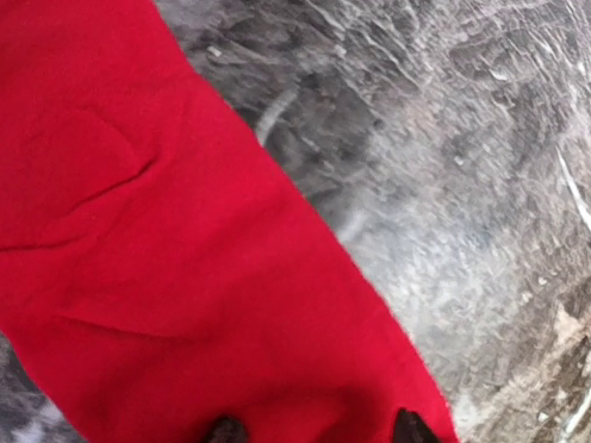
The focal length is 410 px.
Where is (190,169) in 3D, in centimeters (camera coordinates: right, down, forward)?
(-2.3, -1.1, 8.8)

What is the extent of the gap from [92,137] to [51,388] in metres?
0.061

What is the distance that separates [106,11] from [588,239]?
0.171m

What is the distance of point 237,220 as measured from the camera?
0.297ft

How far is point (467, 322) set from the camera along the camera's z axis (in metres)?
0.113

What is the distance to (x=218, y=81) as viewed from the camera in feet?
0.309

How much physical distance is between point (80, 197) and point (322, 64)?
67 mm

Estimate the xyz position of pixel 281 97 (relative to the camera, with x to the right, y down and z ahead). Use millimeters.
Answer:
(-3, -31, 98)

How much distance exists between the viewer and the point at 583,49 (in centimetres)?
12.6

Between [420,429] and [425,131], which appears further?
[425,131]

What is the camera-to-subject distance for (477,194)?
11.3cm

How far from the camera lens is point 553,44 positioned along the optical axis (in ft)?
0.399

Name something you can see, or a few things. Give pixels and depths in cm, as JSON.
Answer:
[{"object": "flat sock", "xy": [154, 238], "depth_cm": 8.6}]

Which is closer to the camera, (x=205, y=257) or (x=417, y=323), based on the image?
(x=205, y=257)

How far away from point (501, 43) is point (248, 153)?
93 mm

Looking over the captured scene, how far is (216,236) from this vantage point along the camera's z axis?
89 mm

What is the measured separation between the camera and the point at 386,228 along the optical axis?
0.106 metres

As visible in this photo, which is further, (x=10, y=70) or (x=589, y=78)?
(x=589, y=78)
